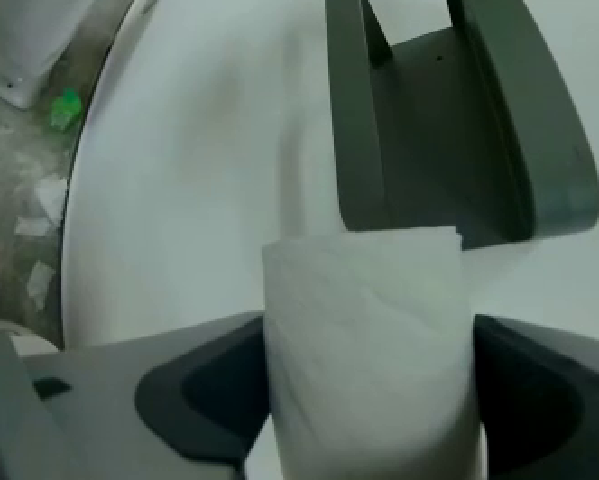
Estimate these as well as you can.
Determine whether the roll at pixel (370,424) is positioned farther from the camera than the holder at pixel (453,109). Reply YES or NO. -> NO
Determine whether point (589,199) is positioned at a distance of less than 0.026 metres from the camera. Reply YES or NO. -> NO
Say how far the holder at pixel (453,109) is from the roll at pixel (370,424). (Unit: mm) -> 179 millimetres
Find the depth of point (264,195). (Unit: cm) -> 26.6 centimetres
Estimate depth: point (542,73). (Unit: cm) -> 5.0 centimetres
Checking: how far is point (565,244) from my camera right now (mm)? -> 109 millimetres
